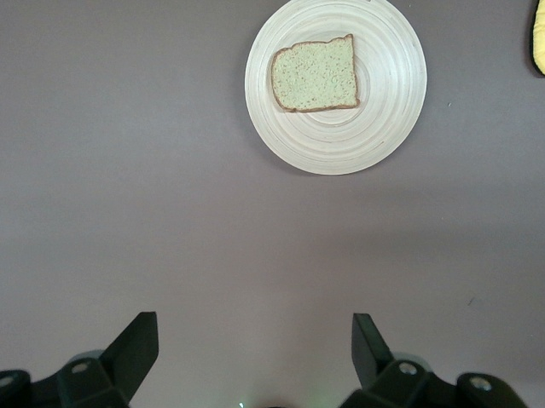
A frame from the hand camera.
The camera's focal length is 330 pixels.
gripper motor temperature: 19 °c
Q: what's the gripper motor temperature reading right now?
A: the gripper motor temperature reads 19 °c.
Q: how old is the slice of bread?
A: i can't tell how old the bread is from a photo.
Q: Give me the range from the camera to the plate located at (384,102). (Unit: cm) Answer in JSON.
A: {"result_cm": 57.2}
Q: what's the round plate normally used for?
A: serving food
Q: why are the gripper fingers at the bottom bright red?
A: they aren't red, the gripper fingers are black.
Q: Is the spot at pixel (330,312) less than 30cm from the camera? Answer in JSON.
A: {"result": false}
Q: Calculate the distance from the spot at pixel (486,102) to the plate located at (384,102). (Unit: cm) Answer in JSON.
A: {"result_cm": 18.4}
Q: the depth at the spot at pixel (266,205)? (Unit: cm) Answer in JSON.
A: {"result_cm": 63.2}
